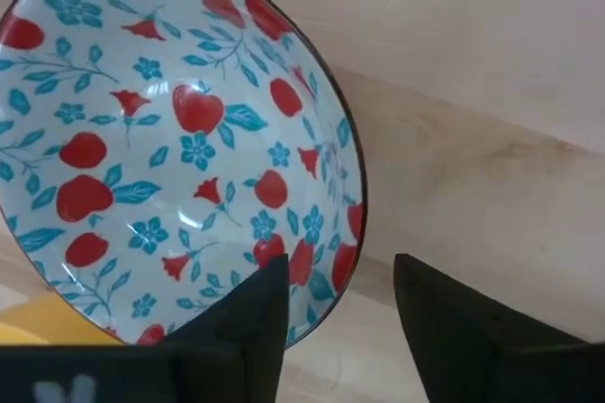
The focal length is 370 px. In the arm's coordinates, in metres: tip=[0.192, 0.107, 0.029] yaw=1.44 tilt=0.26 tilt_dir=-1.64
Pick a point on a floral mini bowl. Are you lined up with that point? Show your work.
Floral mini bowl: at (173, 147)
Going straight down, the gripper lands at: (342, 265)
Error right in the picture ≈ -0.074 m
Error up in the picture ≈ 0.026 m
Picture right, in the arm's axes = (cos(yaw), sin(yaw)) = (cos(1.44), sin(1.44)) = (0.130, 0.991)
Picture up, in the arm's axes = (-sin(yaw), cos(yaw)) = (-0.991, 0.130)
Move = error right × picture right + error up × picture up = -0.074 × (0.130, 0.991) + 0.026 × (-0.991, 0.130) = (-0.035, -0.070) m
Goal = tip + move = (0.192, 0.107) + (-0.035, -0.070) = (0.157, 0.037) m
Distance to move = √((-0.035)² + (-0.070)²) = 0.078 m
Lined up (within 0.02 m)? 0.078 ≥ 0.02, so no
